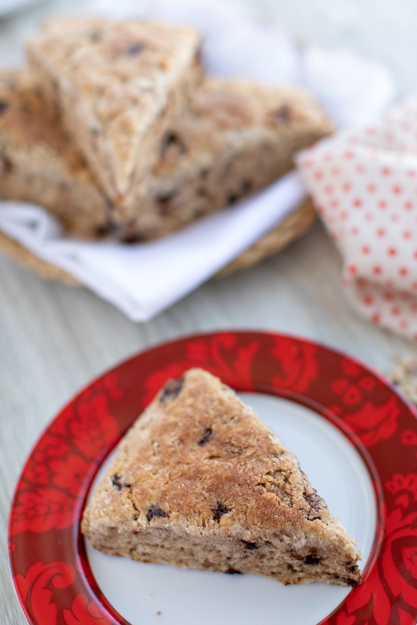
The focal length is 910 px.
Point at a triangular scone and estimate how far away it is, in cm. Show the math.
Position in the image: (216, 494)
Edges: (119, 449), (359, 556)
Size in the image = sqrt((359 - 119)^2 + (556 - 449)^2) = 263 px
True size ≈ 10.3 cm
Distance from the camera = focal length * true size / size in the image = 910 * 10.3 / 263 = 35.6 cm
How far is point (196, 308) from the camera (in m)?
0.473
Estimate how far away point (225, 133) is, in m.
0.473
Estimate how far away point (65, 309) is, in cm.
48.1
